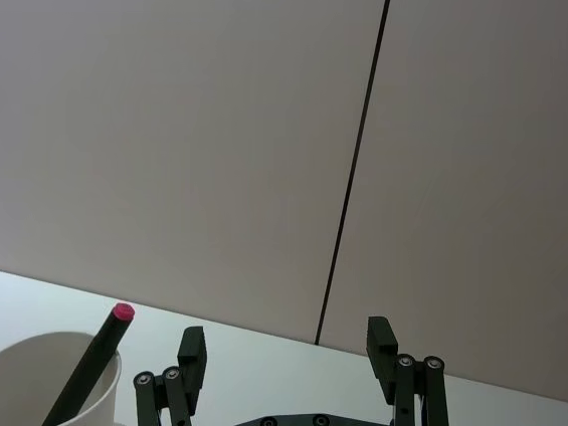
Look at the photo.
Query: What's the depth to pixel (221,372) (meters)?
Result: 0.400 meters.
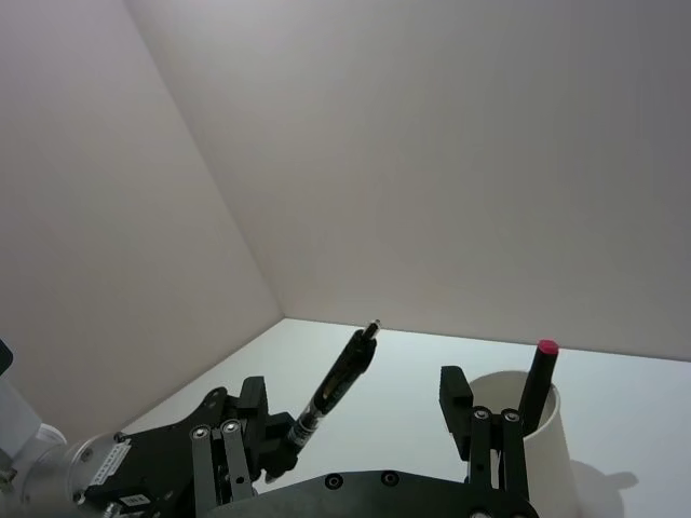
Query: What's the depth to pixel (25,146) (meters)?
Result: 0.670 meters.
